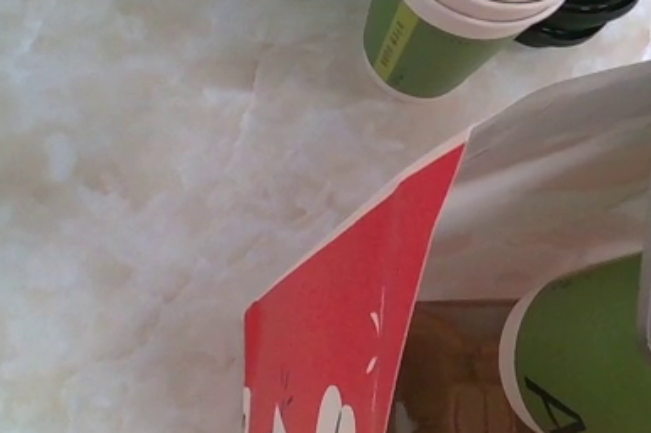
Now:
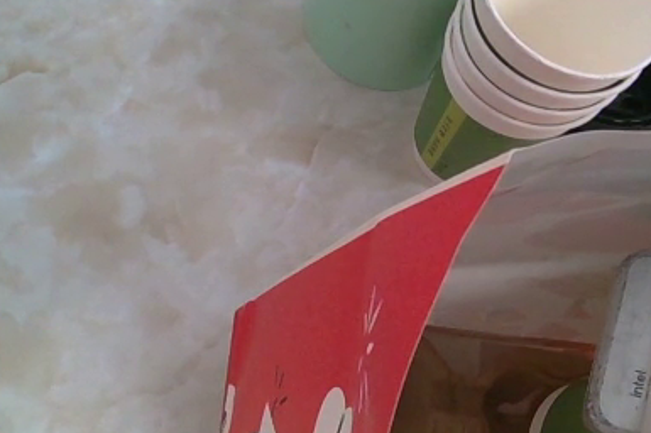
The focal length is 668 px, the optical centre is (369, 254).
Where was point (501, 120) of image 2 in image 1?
[457, 20]
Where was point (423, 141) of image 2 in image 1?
[374, 51]
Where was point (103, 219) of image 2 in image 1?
[31, 174]
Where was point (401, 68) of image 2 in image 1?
out of view
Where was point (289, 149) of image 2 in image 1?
[229, 75]
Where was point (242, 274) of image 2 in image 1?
[194, 218]
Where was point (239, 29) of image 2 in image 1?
out of view
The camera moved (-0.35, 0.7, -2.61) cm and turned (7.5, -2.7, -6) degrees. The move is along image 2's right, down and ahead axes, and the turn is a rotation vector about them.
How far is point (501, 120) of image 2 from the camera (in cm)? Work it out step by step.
In image 1: (457, 20)
Lens distortion: small
Corrected for the turn = (457, 20) rotated by (-7.5, 2.7, 6) degrees = (504, 124)
Parallax in y = 124 - 120 = 4 px, too small to triangulate
Estimated depth ≈ 31.6 cm
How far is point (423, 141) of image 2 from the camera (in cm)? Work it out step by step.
In image 1: (374, 51)
Lens distortion: small
Corrected for the turn = (374, 51) rotated by (-7.5, 2.7, 6) degrees = (421, 146)
Parallax in y = 146 - 141 = 5 px, too small to triangulate
Estimated depth ≈ 39.2 cm
